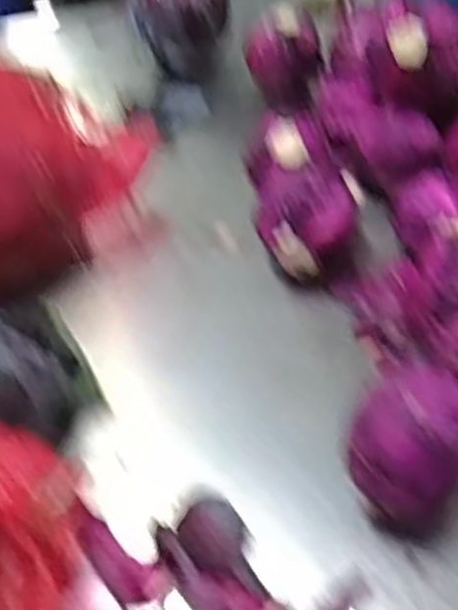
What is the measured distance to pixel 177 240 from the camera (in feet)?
2.970

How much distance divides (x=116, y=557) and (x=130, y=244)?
15.34 inches

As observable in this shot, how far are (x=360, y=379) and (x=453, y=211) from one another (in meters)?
0.207

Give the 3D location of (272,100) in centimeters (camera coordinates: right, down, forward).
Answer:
(6.5, -30.2, 109.9)

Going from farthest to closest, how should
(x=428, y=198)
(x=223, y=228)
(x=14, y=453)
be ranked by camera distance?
1. (x=223, y=228)
2. (x=428, y=198)
3. (x=14, y=453)

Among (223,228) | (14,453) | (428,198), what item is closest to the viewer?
(14,453)

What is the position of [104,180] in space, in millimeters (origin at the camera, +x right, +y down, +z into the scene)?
(-158, -162, 994)

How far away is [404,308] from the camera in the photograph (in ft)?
2.565

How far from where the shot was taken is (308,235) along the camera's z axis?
786 mm

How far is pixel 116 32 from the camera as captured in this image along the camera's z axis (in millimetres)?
1346

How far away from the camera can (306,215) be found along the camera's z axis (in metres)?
0.782

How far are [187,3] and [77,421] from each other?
72.0 centimetres

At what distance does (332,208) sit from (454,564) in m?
0.369

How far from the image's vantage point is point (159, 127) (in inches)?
42.53

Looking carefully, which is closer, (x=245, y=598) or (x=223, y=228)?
(x=245, y=598)

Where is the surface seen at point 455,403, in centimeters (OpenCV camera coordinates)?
(17.8, 7.7, 58.3)

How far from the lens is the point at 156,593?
608mm

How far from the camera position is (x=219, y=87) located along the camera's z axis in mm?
1242

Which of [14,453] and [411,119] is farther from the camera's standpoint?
[411,119]

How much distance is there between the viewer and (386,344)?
30.12 inches

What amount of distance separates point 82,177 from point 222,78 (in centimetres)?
39.3

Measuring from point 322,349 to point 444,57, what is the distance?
0.378 meters

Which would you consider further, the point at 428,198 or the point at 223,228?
the point at 223,228
